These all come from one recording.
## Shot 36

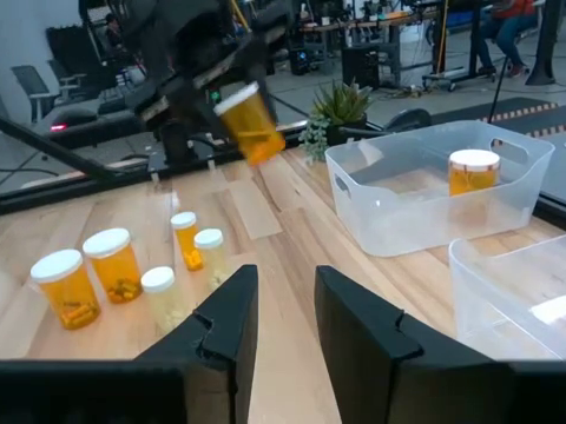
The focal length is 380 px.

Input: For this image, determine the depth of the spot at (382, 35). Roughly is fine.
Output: approximately 449 cm
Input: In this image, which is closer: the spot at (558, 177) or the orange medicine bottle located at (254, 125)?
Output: the orange medicine bottle located at (254, 125)
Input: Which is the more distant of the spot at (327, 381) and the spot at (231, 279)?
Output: the spot at (327, 381)
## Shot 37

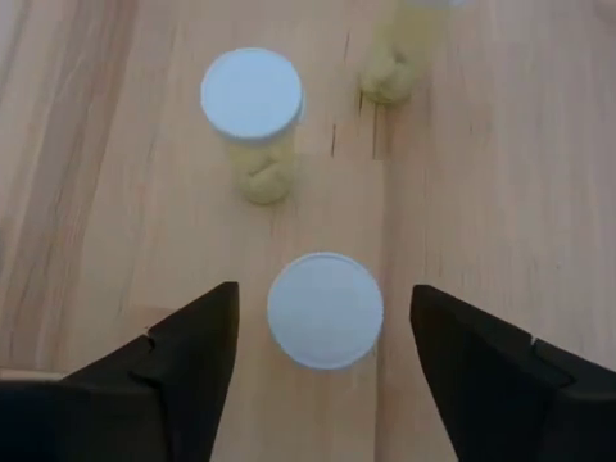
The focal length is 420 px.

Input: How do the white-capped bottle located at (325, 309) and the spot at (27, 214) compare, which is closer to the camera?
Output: the white-capped bottle located at (325, 309)
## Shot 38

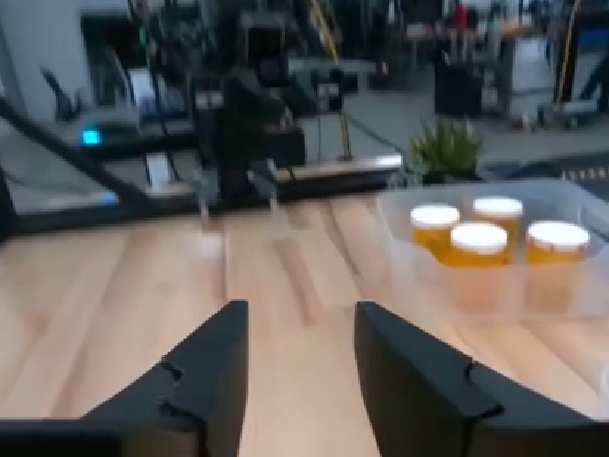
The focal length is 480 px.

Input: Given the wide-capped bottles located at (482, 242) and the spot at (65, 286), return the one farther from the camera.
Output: the spot at (65, 286)
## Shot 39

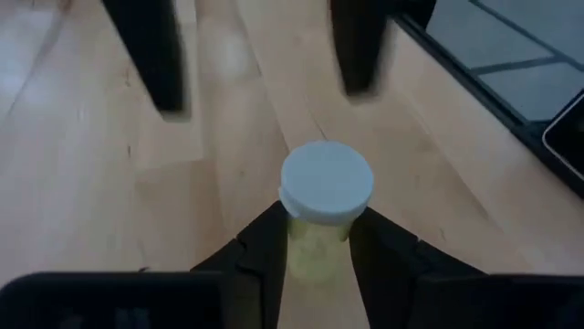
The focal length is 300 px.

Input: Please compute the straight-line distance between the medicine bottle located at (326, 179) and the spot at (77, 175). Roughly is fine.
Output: approximately 17 cm
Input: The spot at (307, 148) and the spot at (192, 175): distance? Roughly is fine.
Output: approximately 11 cm
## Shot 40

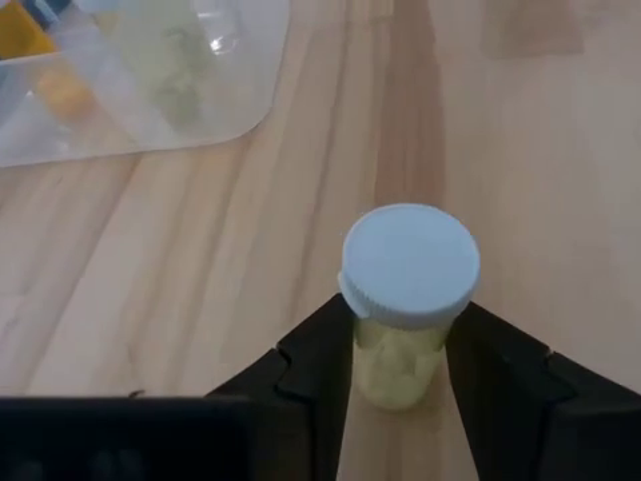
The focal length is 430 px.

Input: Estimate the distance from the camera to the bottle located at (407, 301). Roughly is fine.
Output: approximately 8 cm
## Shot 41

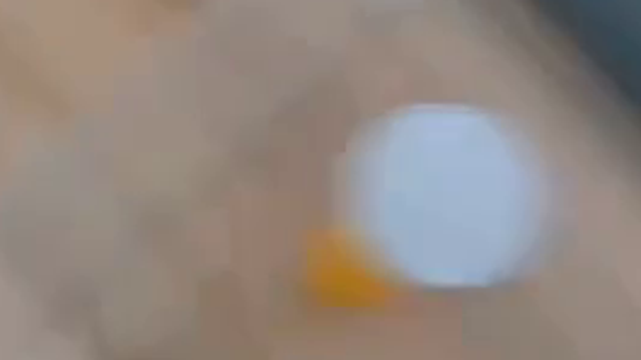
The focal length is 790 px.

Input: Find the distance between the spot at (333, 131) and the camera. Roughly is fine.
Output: approximately 17 cm
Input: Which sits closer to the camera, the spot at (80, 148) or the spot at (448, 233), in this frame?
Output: the spot at (448, 233)
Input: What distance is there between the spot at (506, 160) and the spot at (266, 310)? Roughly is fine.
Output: approximately 7 cm
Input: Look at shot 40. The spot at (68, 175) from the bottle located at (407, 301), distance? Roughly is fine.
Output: approximately 21 cm
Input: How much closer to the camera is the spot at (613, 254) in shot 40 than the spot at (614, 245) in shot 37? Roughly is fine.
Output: 4 cm
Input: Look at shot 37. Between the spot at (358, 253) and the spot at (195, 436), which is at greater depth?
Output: the spot at (358, 253)
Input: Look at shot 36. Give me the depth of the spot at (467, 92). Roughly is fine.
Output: approximately 420 cm
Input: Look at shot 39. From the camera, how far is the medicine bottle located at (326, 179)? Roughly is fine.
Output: approximately 9 cm
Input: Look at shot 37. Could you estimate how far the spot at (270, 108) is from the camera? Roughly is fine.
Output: approximately 11 cm
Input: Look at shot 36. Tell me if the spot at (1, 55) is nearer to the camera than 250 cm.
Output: no
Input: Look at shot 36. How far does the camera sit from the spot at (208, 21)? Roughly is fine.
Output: approximately 35 cm
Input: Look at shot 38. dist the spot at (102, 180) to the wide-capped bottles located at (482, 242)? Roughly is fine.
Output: approximately 54 cm
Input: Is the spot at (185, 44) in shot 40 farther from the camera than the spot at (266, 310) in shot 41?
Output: yes
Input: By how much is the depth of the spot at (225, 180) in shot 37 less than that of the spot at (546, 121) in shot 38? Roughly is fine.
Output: 424 cm
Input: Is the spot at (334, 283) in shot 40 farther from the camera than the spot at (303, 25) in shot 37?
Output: no
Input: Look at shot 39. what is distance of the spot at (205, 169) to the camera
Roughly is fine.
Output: approximately 18 cm
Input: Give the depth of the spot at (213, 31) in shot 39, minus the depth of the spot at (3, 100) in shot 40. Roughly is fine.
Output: 9 cm
